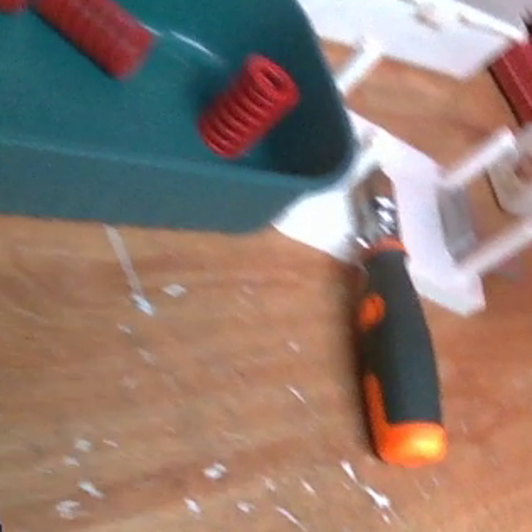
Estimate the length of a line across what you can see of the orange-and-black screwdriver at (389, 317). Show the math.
Real size ~ 3.6 cm
Edge pixels: (356, 322), (423, 313)
Apparent size = sqrt((423 - 356)**2 + (322 - 313)**2) = 68 px
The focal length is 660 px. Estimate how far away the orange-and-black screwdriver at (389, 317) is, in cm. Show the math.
Depth = focal length * real size / apparent size = 660 * 3.6 / 68 = 34.9 cm
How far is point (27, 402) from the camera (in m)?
0.241
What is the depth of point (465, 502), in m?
0.354
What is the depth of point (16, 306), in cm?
25.6
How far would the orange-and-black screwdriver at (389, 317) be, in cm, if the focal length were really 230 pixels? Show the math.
Depth = focal length * real size / apparent size = 230 * 3.6 / 68 = 12.2 cm
